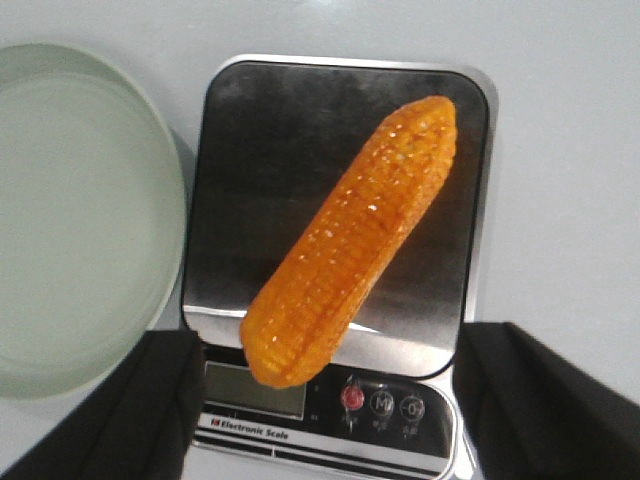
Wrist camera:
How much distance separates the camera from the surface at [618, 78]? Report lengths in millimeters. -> 246 millimeters
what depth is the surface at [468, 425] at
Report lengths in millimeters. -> 102 millimeters
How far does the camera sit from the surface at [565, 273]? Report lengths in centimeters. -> 24.8 centimeters
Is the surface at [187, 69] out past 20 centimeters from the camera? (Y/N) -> Y
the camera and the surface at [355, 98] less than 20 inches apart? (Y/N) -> Y
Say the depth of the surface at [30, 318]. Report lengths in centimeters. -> 29.1 centimeters
